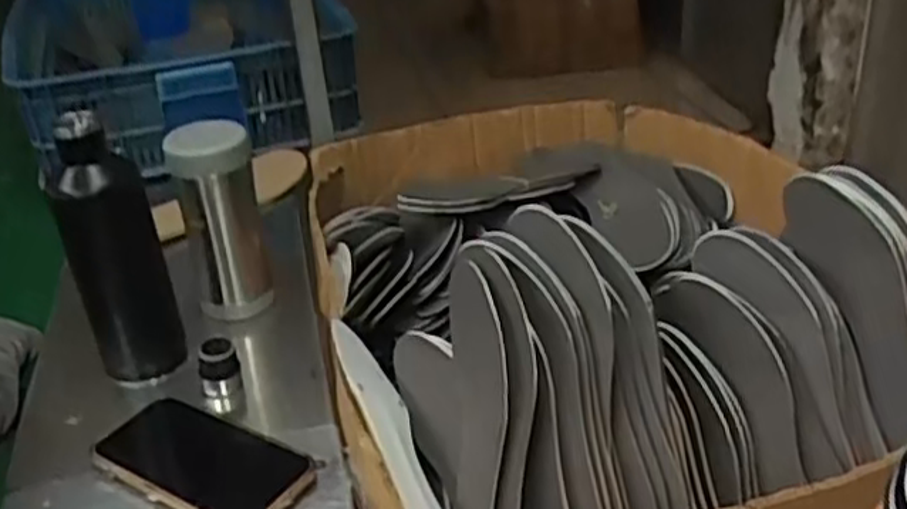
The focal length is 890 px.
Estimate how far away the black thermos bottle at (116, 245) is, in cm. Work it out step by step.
Edges: (71, 111), (152, 378)
True size ≈ 22.0 cm
Apparent size = √((152 - 71)² + (378 - 111)²) = 279 px
Depth = focal length × true size / apparent size = 890 × 22.0 / 279 = 70.2 cm
